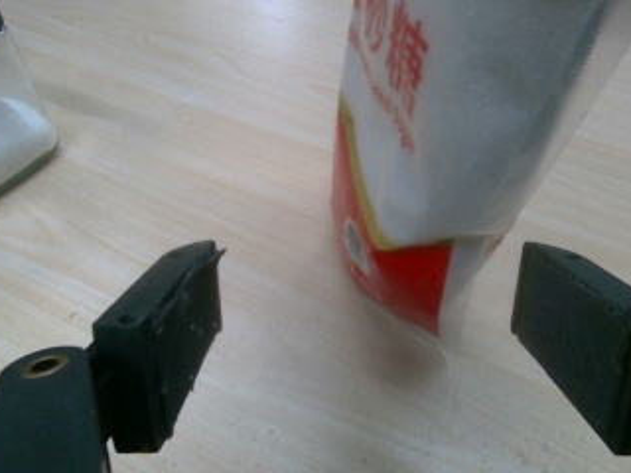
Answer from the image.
Query: Is the distance from the camera to the pouch @ (x=462, y=119) greater than the distance to the point at (x=529, y=355)? (Y/N)
Result: N
Query: what is distance of the point at (x=497, y=95) to the camera
[inches] Tell me briefly.
Result: The distance from the camera to the point at (x=497, y=95) is 3.2 inches.
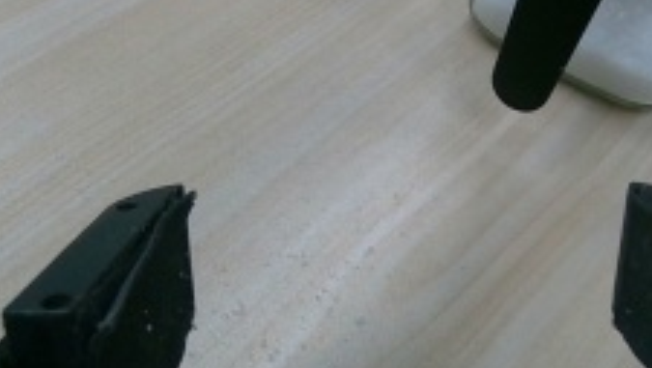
Query: Is the distance from the camera to the point at (x=566, y=88) greater than the distance to the point at (x=349, y=268)? (Y/N)
Result: Y
Query: what is distance of the point at (x=56, y=24) to the camera
[inches] Tell me briefly.
Result: The distance from the camera to the point at (x=56, y=24) is 7.7 inches.
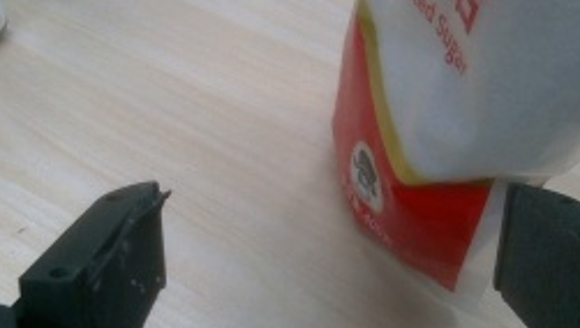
Query: Is the distance from the camera to the point at (x=470, y=215) greater than the distance to the sugar bag @ (x=497, y=75)? (Y/N)
Result: Y
Query: what is distance of the point at (x=262, y=132) to the camera
[inches] Tell me briefly.
Result: The distance from the camera to the point at (x=262, y=132) is 8.4 inches.
